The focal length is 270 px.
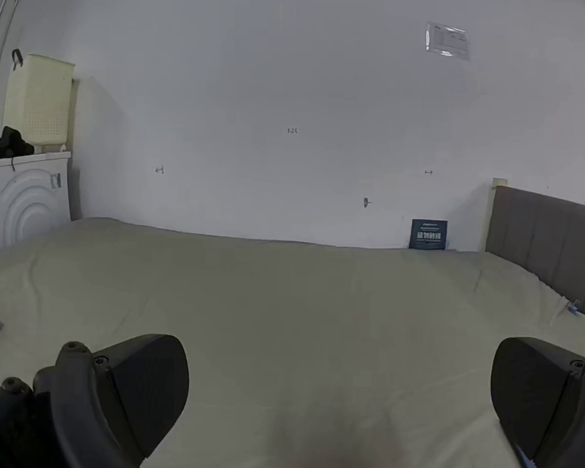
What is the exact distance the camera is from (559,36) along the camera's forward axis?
2.284 feet

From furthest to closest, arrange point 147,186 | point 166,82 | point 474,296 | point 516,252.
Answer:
point 147,186
point 166,82
point 516,252
point 474,296

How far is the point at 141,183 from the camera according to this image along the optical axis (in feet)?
4.145

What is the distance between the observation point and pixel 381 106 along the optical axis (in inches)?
40.23

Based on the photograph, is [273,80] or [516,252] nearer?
[516,252]

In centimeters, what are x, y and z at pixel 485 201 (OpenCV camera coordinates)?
(90.0, -13.6, 105.8)

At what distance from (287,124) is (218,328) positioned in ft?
2.824

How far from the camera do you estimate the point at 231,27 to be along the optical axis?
3.286 feet

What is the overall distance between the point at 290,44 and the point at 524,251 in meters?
1.268

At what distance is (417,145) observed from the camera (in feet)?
3.428

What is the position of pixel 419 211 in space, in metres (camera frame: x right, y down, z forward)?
(0.565, -0.095, 1.121)

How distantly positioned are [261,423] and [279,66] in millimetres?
1205

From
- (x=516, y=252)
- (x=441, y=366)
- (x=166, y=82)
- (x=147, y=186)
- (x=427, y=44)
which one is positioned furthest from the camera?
(x=147, y=186)

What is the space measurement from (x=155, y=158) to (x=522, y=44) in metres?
1.948

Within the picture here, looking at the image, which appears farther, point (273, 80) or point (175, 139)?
point (175, 139)

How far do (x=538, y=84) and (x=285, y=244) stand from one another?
1507mm

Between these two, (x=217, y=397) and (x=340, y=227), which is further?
(x=340, y=227)

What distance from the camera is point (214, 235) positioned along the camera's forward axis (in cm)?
120.7

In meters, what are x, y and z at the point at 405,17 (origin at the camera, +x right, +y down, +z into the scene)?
(0.467, -0.965, 0.881)

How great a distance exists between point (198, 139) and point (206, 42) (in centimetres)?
46.4

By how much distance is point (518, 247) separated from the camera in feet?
2.528

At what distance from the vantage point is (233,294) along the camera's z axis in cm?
70.3

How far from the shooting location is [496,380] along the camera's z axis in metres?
0.070
